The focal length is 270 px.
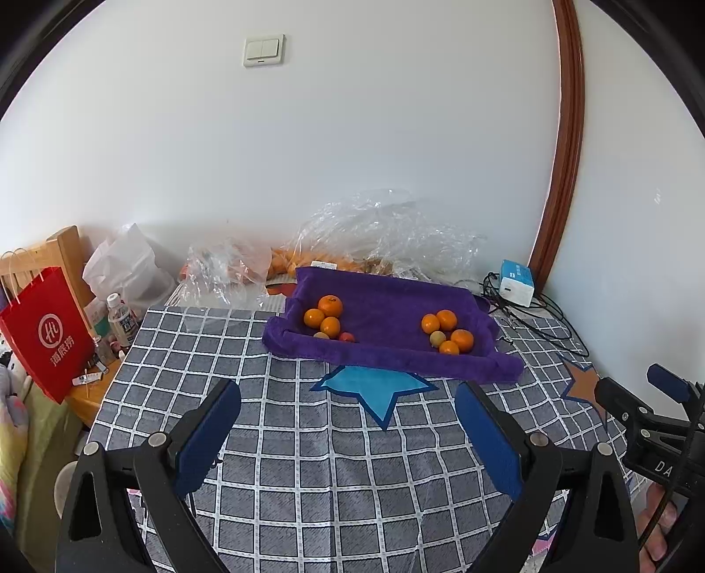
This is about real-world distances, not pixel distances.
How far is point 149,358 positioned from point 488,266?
32.54 inches

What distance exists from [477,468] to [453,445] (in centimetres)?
4.4

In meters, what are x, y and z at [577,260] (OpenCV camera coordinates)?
(0.624, -0.125, 0.529)

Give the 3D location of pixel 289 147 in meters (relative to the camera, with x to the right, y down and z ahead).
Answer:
(-0.128, -0.349, 0.512)

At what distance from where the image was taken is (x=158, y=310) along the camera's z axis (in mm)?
406

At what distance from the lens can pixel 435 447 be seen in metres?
0.279

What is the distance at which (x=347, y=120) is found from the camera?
487 millimetres

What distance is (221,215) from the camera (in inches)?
22.92

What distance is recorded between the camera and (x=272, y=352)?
0.379m

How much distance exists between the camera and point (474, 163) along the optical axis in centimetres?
54.4

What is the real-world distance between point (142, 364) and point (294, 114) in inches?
22.07

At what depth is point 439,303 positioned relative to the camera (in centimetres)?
52.5

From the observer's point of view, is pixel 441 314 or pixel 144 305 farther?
pixel 144 305

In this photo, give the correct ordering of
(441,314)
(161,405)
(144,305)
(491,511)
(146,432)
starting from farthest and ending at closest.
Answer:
(144,305) > (441,314) > (161,405) > (146,432) > (491,511)

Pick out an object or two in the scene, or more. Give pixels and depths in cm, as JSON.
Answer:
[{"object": "tabletop", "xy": [309, 463], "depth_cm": 25.5}, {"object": "purple towel", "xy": [388, 309], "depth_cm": 50.1}]

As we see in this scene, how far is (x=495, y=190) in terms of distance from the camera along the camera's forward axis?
1.905 ft

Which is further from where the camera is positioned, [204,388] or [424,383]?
[424,383]

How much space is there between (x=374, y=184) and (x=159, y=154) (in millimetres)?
547
